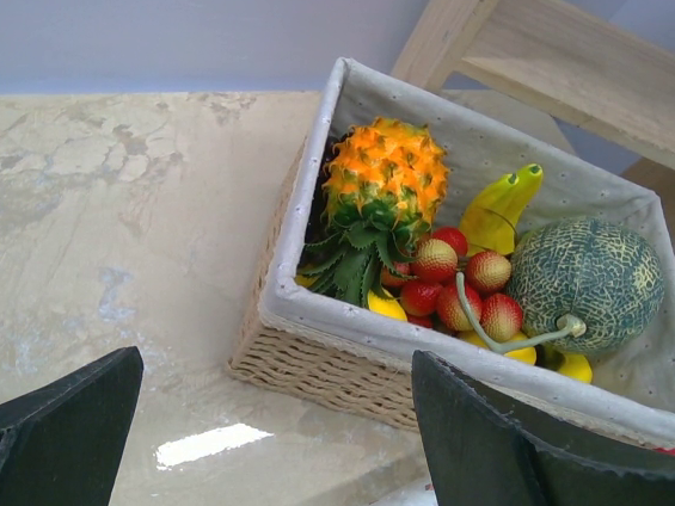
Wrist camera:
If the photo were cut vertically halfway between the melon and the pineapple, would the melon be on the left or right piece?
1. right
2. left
1

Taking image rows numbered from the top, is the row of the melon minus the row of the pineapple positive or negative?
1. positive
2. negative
1

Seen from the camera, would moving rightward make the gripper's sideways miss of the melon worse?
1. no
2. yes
1

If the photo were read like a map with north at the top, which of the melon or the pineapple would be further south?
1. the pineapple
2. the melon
2

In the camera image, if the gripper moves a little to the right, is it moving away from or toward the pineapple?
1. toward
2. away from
1

